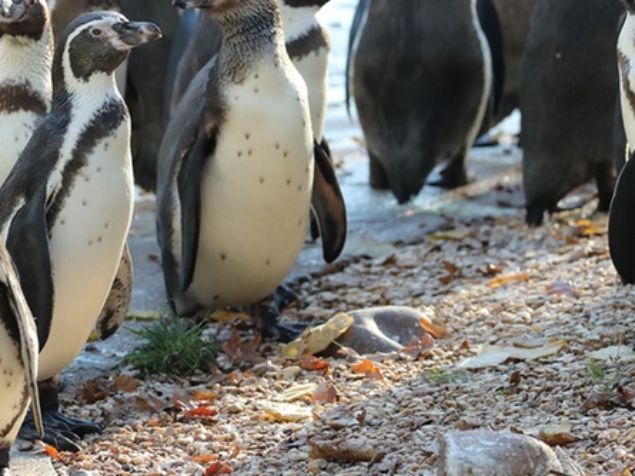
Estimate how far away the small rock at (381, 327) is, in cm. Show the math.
Endpoints: (336, 339), (426, 333)
Physical span ≈ 28.8 cm
Span in the image = √((426 − 336)² + (339 − 333)²) = 90 px
Focal length ≈ 3340 px
Distance = focal length × physical span / span in the image = 3340 × 28.8 / 90 = 1068.8 cm
